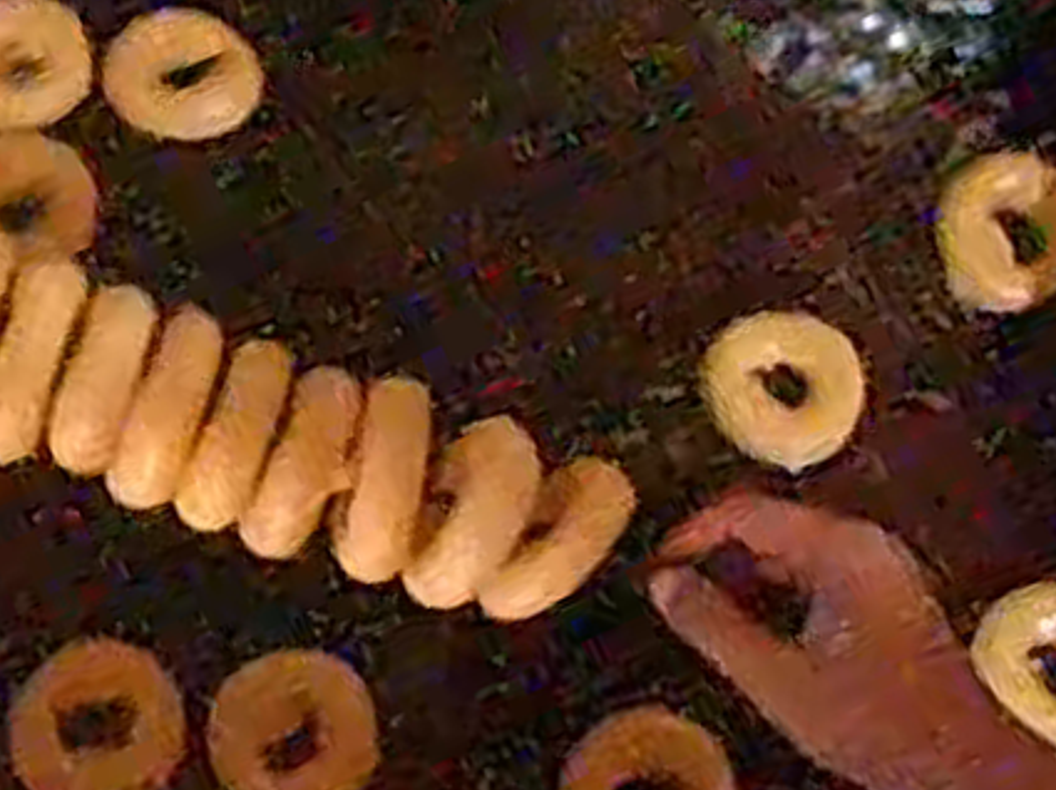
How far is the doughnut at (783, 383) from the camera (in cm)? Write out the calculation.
Edge pixels: (700, 391), (869, 391)
True size ≈ 8.2 cm
Size in the image = 869 − 700 = 169 px
Focal length ≈ 1800 px
Depth = focal length × true size / size in the image = 1800 × 8.2 / 169 = 87.3 cm
